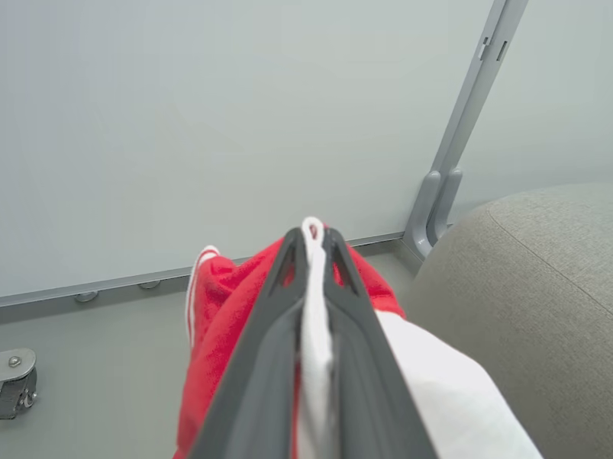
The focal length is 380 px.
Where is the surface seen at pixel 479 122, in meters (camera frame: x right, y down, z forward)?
(0.348, -0.215, 0.735)

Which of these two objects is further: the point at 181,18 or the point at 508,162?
the point at 508,162

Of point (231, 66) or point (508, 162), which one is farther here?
point (508, 162)

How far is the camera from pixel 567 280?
0.392 meters

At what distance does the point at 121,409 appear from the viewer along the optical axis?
0.525 m

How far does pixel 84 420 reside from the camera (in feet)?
1.650

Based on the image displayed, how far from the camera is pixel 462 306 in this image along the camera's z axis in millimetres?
481

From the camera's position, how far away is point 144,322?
0.641 meters

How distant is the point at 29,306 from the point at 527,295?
75.7 centimetres

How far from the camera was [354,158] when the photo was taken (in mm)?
657

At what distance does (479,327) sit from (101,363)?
550 mm

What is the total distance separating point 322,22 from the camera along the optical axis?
0.489 m

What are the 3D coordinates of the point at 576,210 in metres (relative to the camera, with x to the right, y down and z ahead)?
(0.343, -0.024, 0.466)

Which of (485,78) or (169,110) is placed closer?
(169,110)

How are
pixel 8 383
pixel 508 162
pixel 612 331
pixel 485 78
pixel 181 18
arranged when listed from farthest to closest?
pixel 508 162 > pixel 485 78 > pixel 8 383 > pixel 181 18 > pixel 612 331

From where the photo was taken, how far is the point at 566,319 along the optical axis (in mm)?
378

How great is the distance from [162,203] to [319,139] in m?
0.265

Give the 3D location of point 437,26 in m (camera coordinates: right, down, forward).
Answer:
(0.205, -0.318, 0.566)

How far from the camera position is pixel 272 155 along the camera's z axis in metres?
0.586

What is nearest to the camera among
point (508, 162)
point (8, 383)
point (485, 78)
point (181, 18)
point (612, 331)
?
point (612, 331)

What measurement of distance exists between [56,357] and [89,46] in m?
0.461

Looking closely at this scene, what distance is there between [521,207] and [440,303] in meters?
0.167

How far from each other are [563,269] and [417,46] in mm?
390
